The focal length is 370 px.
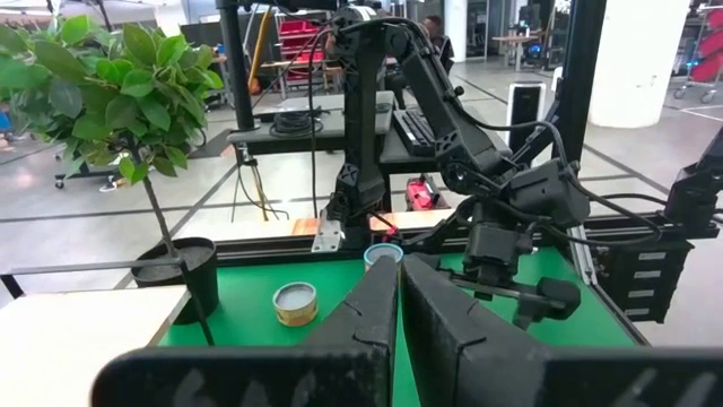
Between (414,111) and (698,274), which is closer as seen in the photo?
(414,111)

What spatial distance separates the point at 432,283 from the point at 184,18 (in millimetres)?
5378

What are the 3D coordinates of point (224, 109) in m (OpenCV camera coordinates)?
(-2.120, -1.476, 5.505)

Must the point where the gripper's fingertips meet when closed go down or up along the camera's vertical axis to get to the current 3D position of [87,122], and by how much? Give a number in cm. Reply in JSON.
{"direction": "up", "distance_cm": 10.2}

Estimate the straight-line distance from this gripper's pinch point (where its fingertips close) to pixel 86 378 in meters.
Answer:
0.32

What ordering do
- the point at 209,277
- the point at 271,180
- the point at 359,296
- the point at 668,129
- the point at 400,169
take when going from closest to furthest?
the point at 359,296, the point at 209,277, the point at 400,169, the point at 271,180, the point at 668,129

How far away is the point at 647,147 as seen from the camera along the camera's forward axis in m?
3.38

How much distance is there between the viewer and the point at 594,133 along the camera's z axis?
3.83 metres

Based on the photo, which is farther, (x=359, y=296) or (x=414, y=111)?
(x=414, y=111)

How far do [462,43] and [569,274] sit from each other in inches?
189.09

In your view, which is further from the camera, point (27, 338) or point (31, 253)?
point (31, 253)

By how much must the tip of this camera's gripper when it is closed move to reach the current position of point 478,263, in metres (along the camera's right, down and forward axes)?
(0.117, 0.045, 0.301)

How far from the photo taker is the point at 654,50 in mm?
3448

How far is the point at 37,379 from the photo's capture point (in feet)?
0.97

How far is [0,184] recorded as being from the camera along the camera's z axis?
12.780ft

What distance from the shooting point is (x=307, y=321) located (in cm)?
53.6

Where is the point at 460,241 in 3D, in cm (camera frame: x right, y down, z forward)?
(17.7, 6.4, 67.8)

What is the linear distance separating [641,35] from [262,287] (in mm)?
4339

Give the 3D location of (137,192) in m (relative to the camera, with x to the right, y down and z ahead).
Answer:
(-2.151, -0.134, 3.437)

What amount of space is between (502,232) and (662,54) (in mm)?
4328

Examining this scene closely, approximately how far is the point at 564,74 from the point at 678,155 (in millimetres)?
3581

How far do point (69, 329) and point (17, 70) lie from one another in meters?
0.25

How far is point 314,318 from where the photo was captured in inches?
21.48

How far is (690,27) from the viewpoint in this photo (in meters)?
4.31

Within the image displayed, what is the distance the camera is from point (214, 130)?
196.88 inches

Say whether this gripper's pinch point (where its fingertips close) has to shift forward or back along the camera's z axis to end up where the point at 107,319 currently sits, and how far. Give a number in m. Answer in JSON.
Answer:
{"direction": "forward", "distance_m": 0.246}

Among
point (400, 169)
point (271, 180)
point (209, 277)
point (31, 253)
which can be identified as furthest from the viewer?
point (271, 180)
